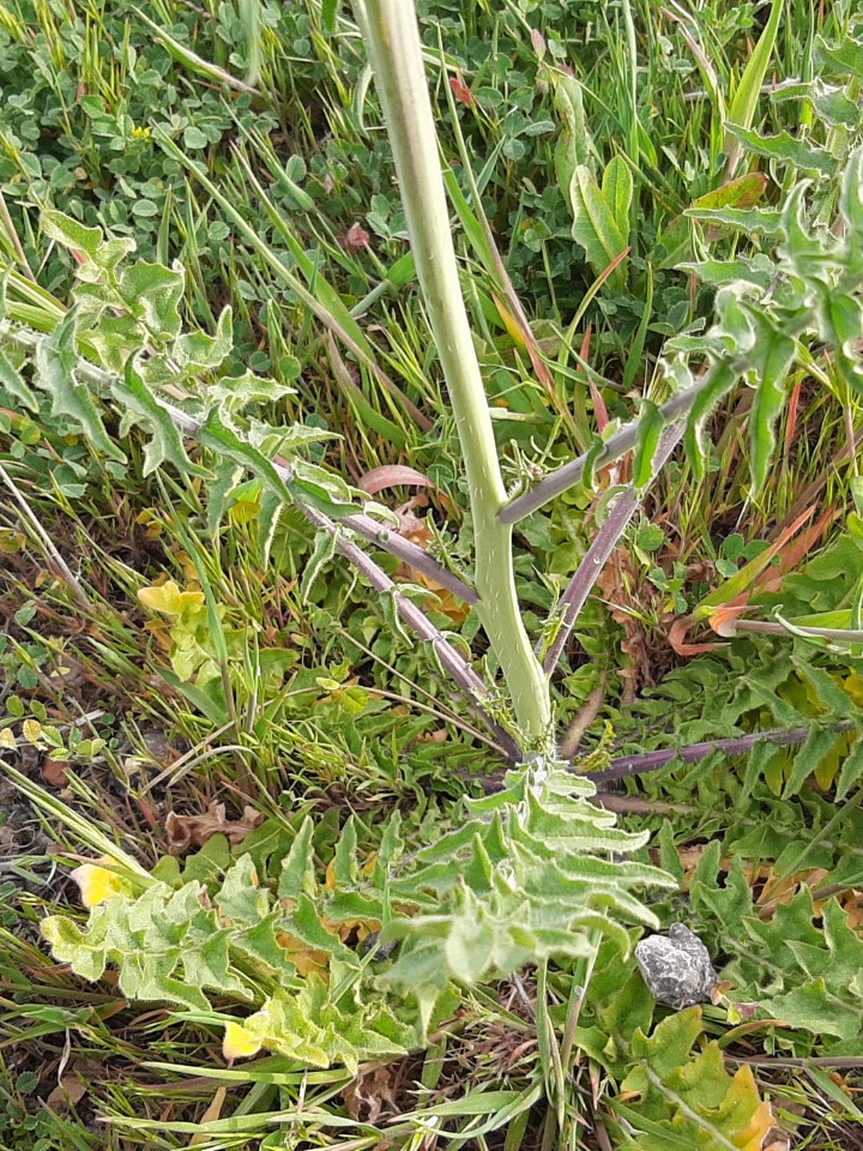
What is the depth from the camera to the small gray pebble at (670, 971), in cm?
43.1
